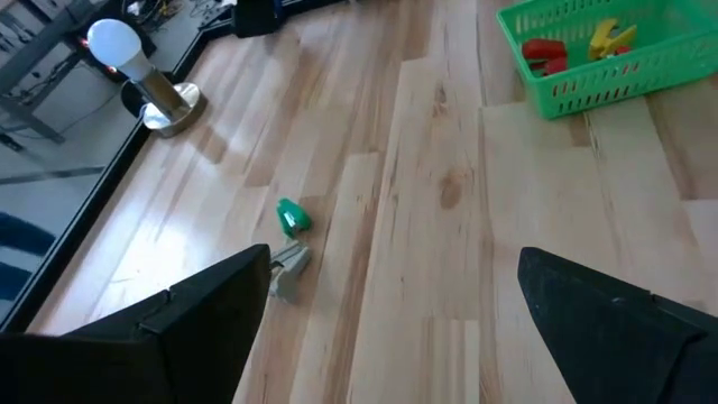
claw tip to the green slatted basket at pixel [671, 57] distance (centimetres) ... 30.2
